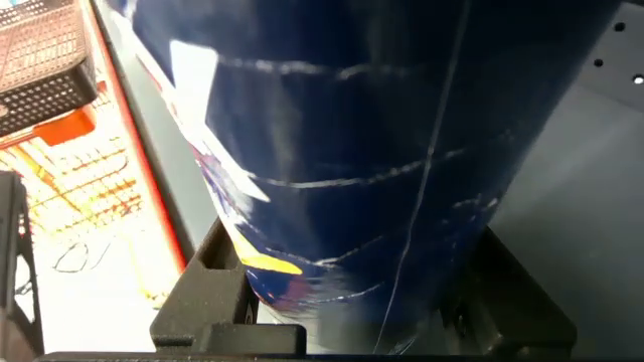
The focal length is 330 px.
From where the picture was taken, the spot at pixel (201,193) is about 24.7 cm away.
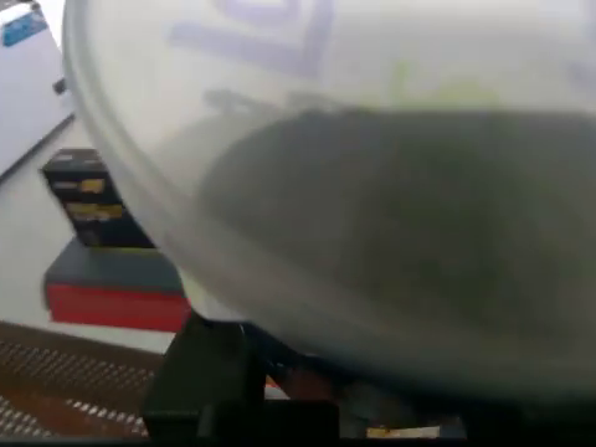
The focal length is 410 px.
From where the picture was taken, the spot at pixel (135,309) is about 40.3 cm away.
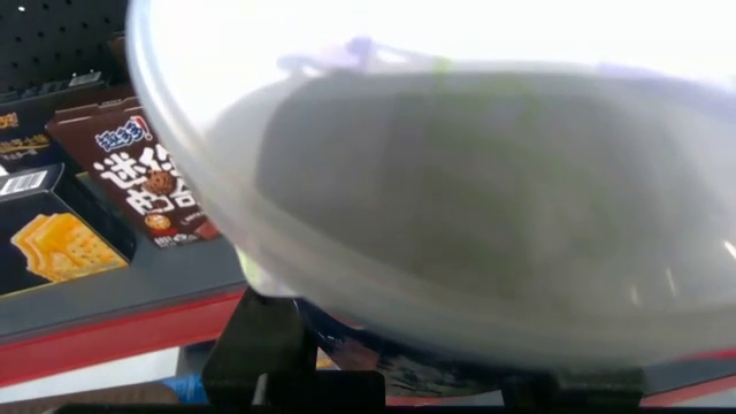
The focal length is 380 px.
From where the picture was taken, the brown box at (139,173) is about 29.1 cm away.
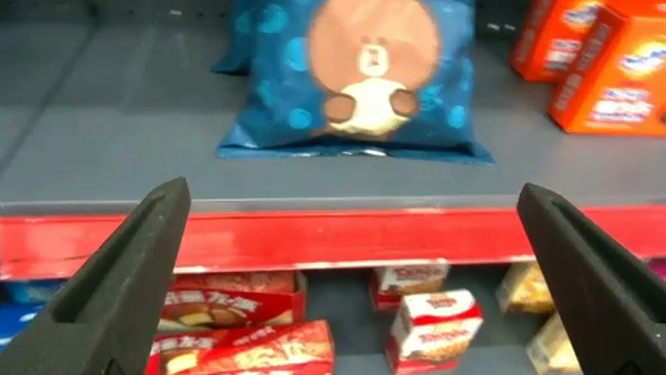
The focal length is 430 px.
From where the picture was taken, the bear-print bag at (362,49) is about 27.6 cm away.
